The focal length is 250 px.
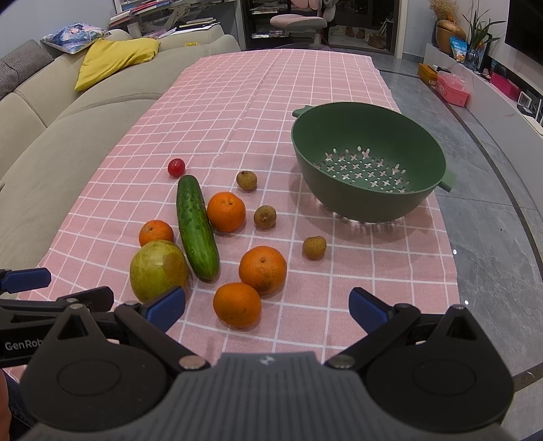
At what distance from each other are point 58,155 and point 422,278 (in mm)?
839

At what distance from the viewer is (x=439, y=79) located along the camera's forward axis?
1.423 meters

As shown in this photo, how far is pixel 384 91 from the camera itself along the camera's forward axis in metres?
0.547

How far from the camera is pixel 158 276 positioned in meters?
0.219

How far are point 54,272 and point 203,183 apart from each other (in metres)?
0.284

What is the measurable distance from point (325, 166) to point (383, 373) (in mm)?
347

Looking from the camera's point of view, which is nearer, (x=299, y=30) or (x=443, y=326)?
(x=443, y=326)

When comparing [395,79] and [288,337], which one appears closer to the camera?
[288,337]

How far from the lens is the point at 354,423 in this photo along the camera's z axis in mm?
36

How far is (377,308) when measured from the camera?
100 mm

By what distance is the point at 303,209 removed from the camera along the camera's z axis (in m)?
0.323

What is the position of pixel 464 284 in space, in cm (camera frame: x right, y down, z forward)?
(64.0, 17.7, 63.3)

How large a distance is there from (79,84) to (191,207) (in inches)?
48.68

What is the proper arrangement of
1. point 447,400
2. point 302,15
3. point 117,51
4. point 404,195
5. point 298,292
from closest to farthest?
point 447,400, point 404,195, point 298,292, point 117,51, point 302,15

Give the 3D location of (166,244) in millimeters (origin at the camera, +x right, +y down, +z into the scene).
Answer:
(-100, 15, 241)

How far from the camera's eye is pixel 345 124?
13.93 inches

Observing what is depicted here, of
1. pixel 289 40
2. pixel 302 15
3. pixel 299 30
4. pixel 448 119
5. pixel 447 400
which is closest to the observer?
pixel 447 400

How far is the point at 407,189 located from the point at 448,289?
6.06 inches

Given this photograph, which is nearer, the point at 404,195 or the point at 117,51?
the point at 404,195

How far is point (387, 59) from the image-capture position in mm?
2022

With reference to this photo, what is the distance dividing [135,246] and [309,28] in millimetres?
2216

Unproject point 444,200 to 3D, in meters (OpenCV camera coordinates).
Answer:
(0.710, -0.116, 0.843)

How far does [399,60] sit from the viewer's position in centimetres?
203.7
